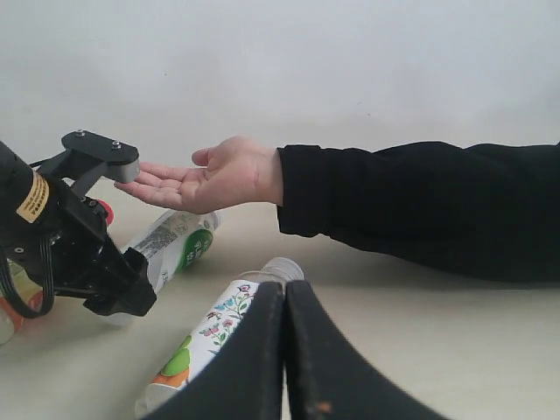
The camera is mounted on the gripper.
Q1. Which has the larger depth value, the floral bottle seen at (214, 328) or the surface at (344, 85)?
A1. the surface at (344, 85)

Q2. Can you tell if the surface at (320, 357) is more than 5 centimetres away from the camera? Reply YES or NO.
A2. YES

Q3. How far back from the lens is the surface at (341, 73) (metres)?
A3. 0.639 metres

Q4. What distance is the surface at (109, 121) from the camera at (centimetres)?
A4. 69.9 centimetres

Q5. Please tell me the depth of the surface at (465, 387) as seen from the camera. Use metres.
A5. 0.338 metres

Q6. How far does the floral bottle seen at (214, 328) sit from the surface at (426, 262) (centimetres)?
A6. 21.3 centimetres

